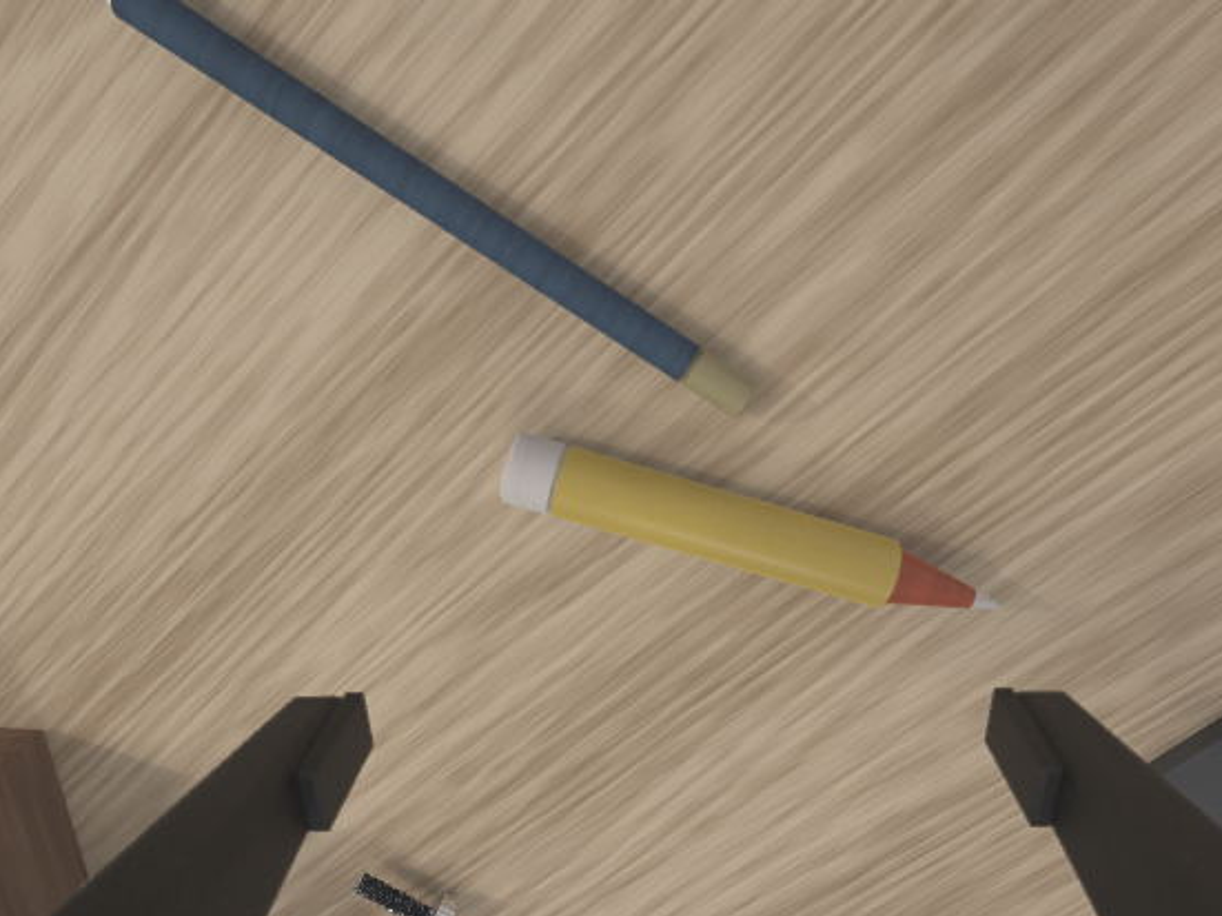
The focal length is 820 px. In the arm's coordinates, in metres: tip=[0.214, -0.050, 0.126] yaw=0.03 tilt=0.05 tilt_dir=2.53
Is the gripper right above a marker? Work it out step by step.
Marker: pixel (724, 526)
Going straight down, the gripper lands at: (689, 528)
Error right in the image ≈ 0.006 m
Error up in the image ≈ 0.001 m
Image right, in the arm's axes = (cos(yaw), sin(yaw)) = (cos(0.03), sin(0.03)) = (1.000, 0.030)
Image up, in the arm's axes = (-sin(yaw), cos(yaw)) = (-0.030, 1.000)
Move = error right × image right + error up × image up = 0.006 × (1.000, 0.030) + 0.001 × (-0.030, 1.000) = (0.006, 0.001) m
Goal = tip + move = (0.214, -0.050) + (0.006, 0.001) = (0.220, -0.049) m
Distance to move = √(0.006² + 0.001²) = 0.006 m
Lined up (within 0.02 m)? 0.006 < 0.02, so yes
